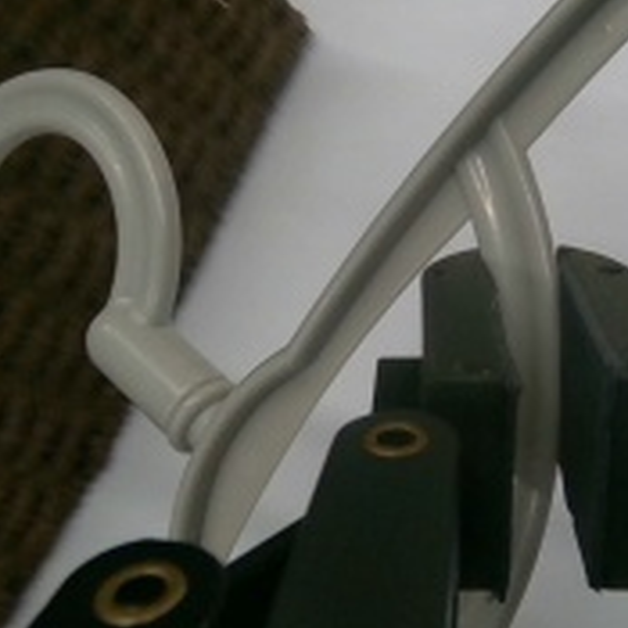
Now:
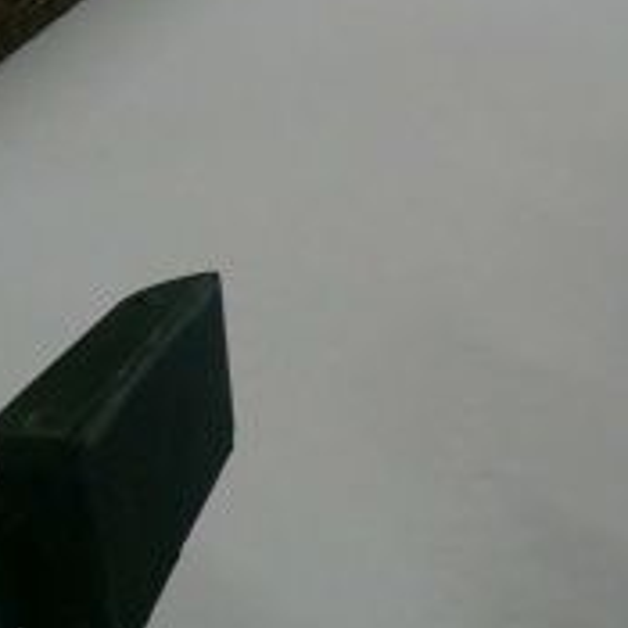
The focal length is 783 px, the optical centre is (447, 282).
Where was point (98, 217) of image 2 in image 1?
out of view
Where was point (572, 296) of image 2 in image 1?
out of view
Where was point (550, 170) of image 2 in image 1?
out of view
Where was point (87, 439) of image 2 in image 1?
on the gripper
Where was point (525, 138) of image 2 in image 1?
out of view
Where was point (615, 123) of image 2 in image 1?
out of view
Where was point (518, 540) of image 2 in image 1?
out of view
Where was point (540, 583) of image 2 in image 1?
out of view
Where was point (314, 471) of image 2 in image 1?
out of view
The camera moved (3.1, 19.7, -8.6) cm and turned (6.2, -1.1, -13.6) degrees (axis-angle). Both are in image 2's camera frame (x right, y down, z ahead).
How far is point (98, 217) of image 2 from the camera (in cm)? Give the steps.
Match in image 1: out of view, so can't triangulate
Depth ≈ 26.5 cm
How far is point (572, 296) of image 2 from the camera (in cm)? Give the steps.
Match in image 1: out of view, so can't triangulate
Depth ≈ 20.5 cm
